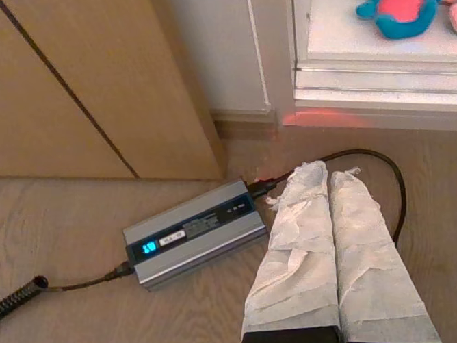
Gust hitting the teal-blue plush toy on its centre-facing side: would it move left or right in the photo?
right
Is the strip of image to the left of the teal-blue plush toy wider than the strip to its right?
yes
